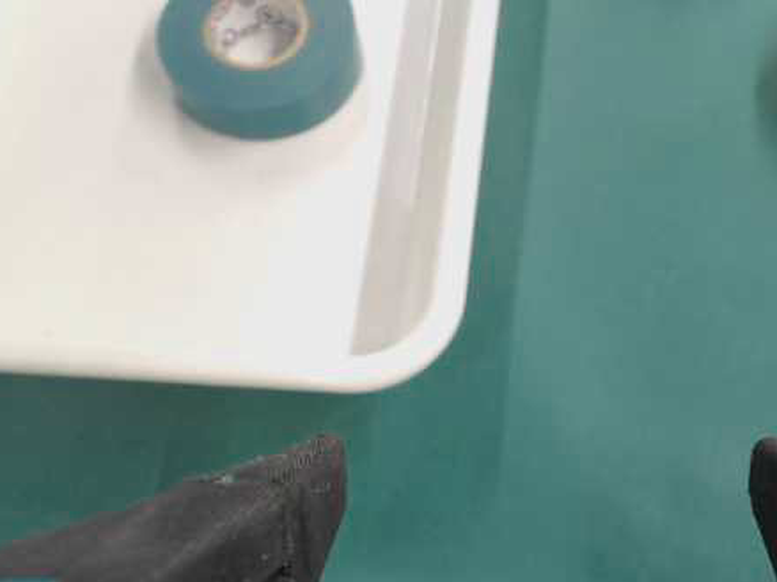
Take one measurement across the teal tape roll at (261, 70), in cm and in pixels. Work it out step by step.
Actual size ≈ 6.7 cm
Opposite edges: (167, 69), (361, 69)
Apparent size = 361 - 167 = 194 px
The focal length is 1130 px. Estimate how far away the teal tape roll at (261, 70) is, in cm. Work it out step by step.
Distance = focal length · actual size / apparent size = 1130 · 6.7 / 194 = 39.0 cm
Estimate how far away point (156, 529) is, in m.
0.115
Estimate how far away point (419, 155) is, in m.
0.401
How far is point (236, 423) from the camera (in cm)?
36.4
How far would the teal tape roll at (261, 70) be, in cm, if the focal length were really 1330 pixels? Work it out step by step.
Distance = focal length · actual size / apparent size = 1330 · 6.7 / 194 = 45.9 cm
